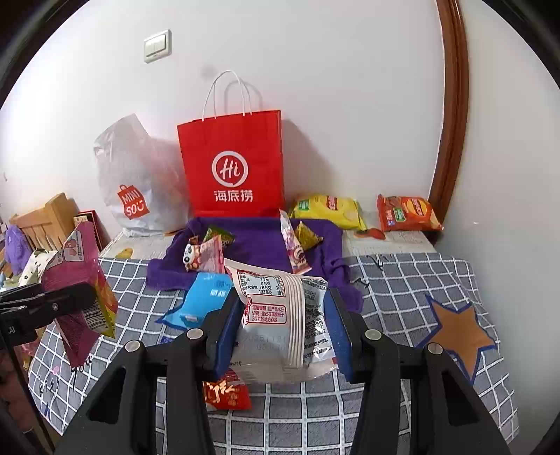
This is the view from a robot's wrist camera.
Is the distance from the camera to the surface at (180, 164) greater than the distance to the surface at (161, 316)? (Y/N)

Y

What distance is the surface at (134, 295) from the camera at? A rough figure will do. Tell me briefly.

Looks like 329mm.

What depth does the camera see the surface at (426, 181) at? A rough figure will do. Tell me briefly.

Maybe 535mm.

What distance is there between the surface at (207, 196) and the surface at (161, 316)? A rough figure will do. Answer in a sentence.

The distance is about 295mm.

How much distance separates the camera from the surface at (261, 231)? A rough figure will do. Tell me briefly.

Roughly 497mm.

